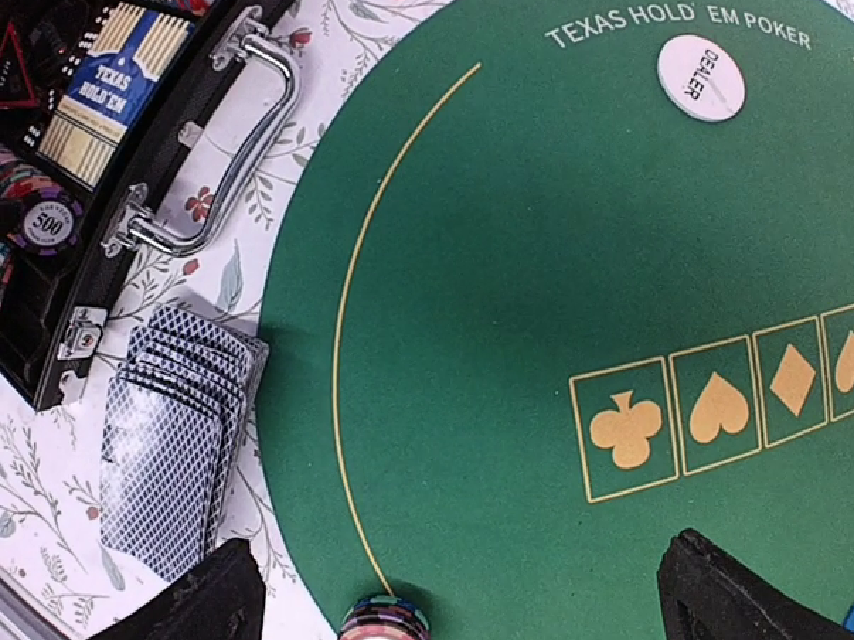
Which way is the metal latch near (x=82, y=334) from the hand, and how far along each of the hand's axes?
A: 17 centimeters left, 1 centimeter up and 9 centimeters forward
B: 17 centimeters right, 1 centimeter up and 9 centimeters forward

A

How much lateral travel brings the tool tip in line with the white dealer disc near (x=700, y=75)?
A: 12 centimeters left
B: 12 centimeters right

B

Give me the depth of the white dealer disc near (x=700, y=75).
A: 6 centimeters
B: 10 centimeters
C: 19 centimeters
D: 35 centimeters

C

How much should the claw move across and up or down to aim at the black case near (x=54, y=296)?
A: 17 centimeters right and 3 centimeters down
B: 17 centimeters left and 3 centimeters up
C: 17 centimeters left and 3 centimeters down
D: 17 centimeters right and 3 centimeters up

B

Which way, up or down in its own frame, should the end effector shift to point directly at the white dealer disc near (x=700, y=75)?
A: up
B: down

A

